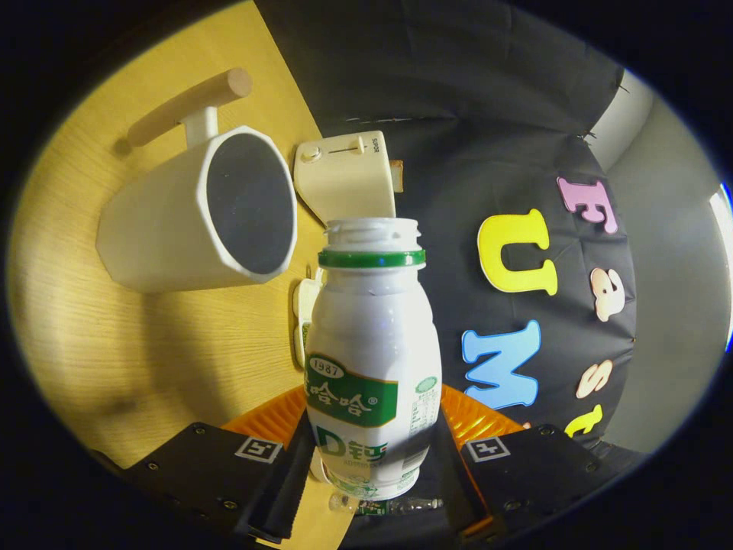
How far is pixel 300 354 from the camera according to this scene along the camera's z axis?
0.362m

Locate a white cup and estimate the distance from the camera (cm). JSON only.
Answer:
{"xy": [195, 218], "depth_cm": 9.0}

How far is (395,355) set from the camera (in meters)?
0.072

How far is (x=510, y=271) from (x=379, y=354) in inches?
33.07

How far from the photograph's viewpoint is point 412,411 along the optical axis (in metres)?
0.076

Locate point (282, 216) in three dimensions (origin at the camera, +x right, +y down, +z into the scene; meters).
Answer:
(-0.063, -0.051, 0.178)

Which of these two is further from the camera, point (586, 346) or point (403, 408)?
point (586, 346)

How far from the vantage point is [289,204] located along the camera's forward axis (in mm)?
181

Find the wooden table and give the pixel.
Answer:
[111,359]

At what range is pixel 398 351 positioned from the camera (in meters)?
0.073

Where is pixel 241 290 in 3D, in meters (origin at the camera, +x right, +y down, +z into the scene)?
(-0.145, 0.019, 0.265)

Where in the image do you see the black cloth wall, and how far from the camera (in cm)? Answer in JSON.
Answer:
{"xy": [492, 114], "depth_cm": 85.1}

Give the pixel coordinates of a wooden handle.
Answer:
(191, 107)

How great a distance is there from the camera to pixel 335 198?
0.385 m

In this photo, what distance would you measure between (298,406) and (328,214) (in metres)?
0.384

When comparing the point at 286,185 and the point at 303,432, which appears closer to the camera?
the point at 303,432

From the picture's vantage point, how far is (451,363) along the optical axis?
0.700m

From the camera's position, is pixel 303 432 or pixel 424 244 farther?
pixel 424 244

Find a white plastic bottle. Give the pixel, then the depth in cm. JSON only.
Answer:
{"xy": [370, 344], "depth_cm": 7.3}

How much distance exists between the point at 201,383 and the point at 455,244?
79.5 cm

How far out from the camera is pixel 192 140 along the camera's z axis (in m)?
0.100

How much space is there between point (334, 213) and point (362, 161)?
117mm
